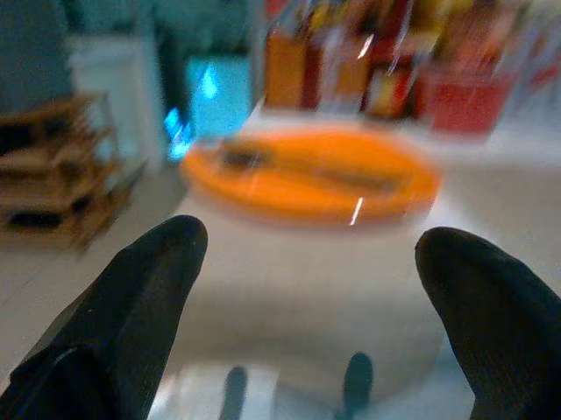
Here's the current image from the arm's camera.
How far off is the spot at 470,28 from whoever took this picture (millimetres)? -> 435 millimeters
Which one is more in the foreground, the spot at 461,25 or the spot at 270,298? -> the spot at 270,298
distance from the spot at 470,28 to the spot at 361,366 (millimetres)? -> 431 millimeters
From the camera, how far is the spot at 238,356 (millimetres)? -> 217 millimeters
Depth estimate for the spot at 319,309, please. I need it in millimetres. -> 199 millimeters
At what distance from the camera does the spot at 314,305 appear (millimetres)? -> 200 millimeters
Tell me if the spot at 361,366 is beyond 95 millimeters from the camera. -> yes
